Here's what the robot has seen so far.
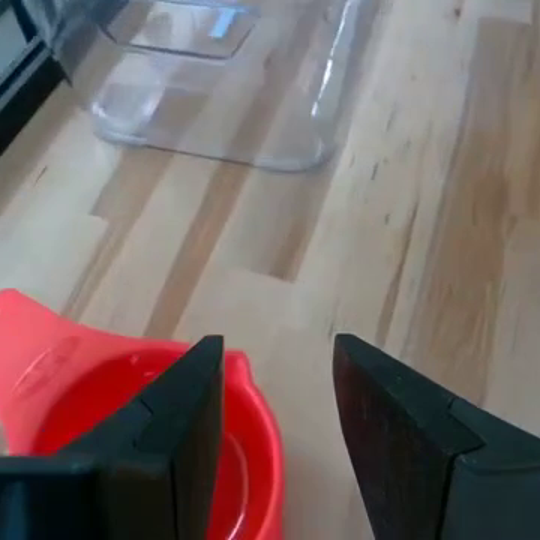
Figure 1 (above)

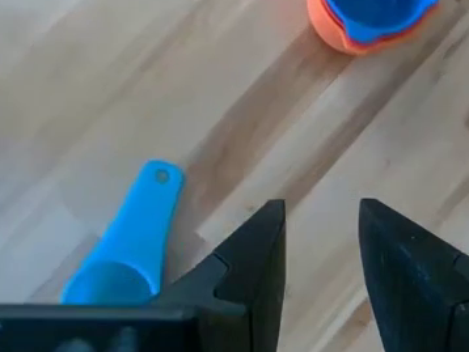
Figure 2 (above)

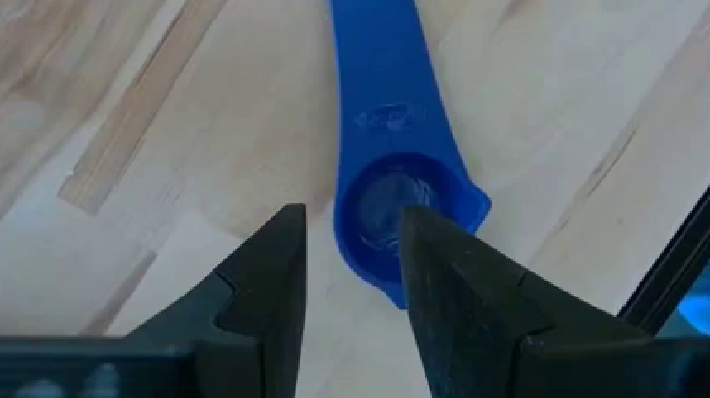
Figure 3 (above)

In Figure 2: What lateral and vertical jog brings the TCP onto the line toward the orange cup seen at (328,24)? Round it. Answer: Right by 2 cm, then up by 3 cm.
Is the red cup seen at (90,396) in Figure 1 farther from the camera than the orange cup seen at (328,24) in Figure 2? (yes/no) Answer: No.
